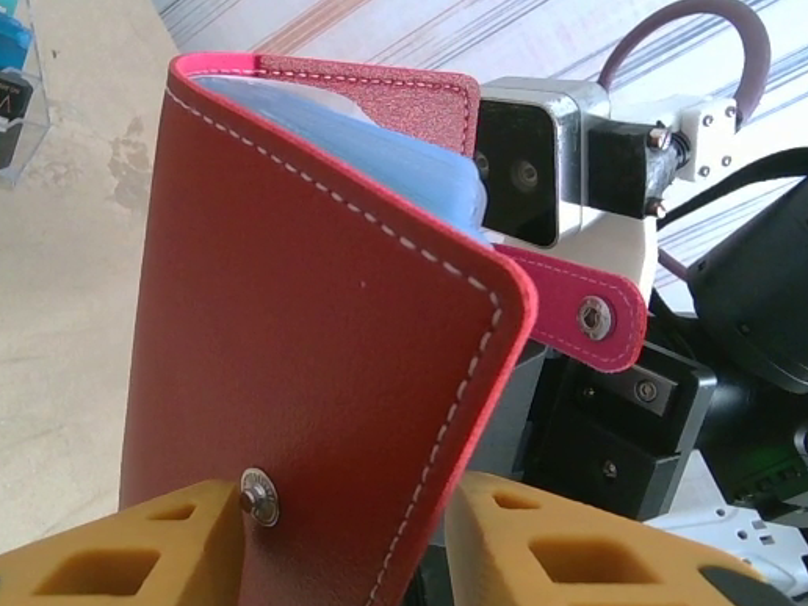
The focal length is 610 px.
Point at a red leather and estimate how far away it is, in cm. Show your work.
Location: (564, 282)
Endpoints: (554, 347), (577, 264)
Span in the image = √((577 - 554)² + (347 - 264)²) = 86 px
Actual span ≈ 2.2 cm
Depth = focal length · actual span / span in the image = 610 · 2.2 / 86 = 15.6 cm
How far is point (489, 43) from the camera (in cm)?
66.2
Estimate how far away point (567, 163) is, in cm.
16.0
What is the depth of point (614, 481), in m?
0.16
